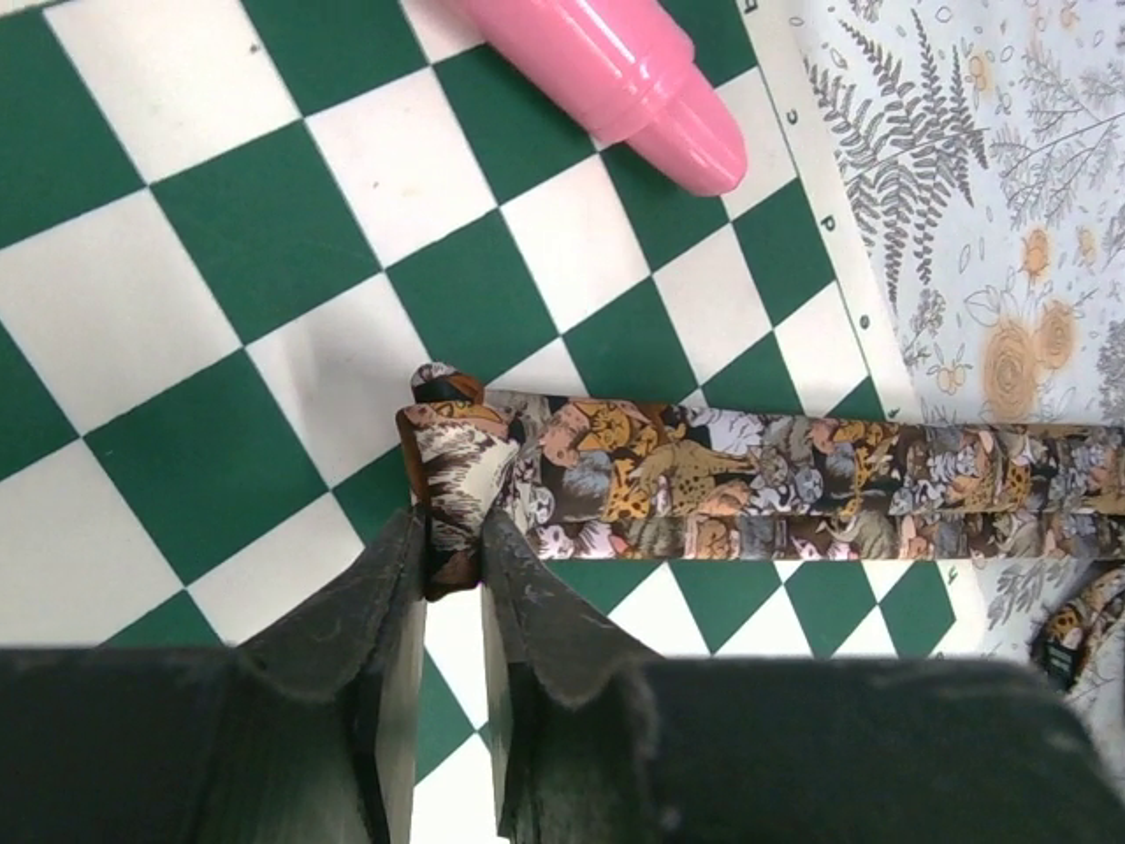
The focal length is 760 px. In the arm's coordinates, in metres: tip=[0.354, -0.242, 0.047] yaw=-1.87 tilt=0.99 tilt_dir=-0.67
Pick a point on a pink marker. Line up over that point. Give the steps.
Pink marker: pixel (602, 51)
Spot straight below the gripper: (386, 511)
Offset right in the image ≈ 0.040 m
Offset up in the image ≈ 0.107 m
Image right, in the arm's axes = (cos(yaw), sin(yaw)) = (cos(-1.87), sin(-1.87)) = (-0.295, -0.956)
Image up, in the arm's axes = (-sin(yaw), cos(yaw)) = (0.956, -0.295)
Move = offset right × image right + offset up × image up = 0.040 × (-0.295, -0.956) + 0.107 × (0.956, -0.295) = (0.090, -0.070) m
Goal = tip + move = (0.354, -0.242) + (0.090, -0.070) = (0.444, -0.312) m
Distance to move = √(0.090² + (-0.070)²) = 0.114 m
Lined up to begin with (within 0.02 m)? 0.114 ≥ 0.02, so no
